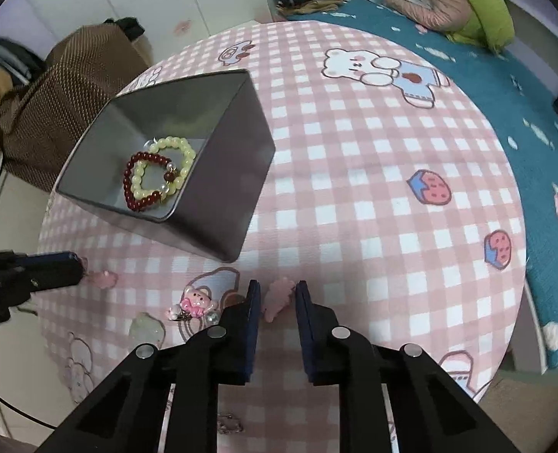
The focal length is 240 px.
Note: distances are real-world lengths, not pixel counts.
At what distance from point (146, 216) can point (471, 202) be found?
18.8 centimetres

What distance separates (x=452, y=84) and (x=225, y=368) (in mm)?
290

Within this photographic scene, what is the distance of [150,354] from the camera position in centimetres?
6.2

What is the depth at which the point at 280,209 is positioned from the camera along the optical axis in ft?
0.49

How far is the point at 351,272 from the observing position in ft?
0.41

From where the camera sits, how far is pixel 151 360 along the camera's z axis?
60 mm

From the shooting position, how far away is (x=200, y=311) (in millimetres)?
133

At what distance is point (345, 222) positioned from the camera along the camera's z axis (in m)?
0.14

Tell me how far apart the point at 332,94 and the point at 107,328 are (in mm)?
273

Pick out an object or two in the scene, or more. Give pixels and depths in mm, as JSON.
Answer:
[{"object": "tabletop", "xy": [354, 194], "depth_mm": 142}, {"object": "pink cloud charm", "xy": [277, 298], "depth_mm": 129}]

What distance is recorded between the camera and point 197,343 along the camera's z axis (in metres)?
0.07

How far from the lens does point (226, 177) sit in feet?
0.36

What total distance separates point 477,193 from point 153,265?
23.9cm

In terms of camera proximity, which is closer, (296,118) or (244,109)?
(244,109)

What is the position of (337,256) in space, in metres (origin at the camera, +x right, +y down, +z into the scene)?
(0.033, 0.017, 0.131)

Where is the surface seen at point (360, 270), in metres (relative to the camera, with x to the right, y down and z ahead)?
(0.046, 0.024, 0.125)

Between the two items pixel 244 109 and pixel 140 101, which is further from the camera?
pixel 140 101

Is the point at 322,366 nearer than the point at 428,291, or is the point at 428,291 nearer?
the point at 322,366
